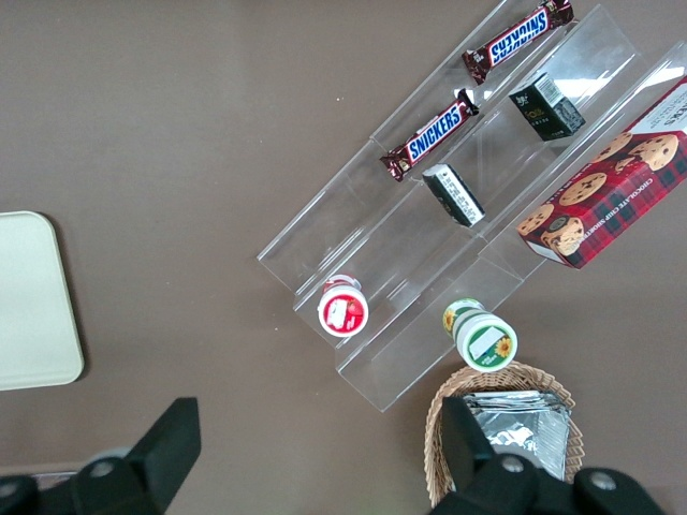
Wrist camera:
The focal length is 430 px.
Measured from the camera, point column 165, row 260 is 596 millimetres away.
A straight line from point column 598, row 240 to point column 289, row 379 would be 451 millimetres long.
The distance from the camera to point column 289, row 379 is 630 millimetres.
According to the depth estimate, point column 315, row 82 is 562 millimetres from the camera.
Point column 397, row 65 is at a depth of 564 millimetres.
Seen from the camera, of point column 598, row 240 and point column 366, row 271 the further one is point column 366, row 271.
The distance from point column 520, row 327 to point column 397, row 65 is 404 millimetres.
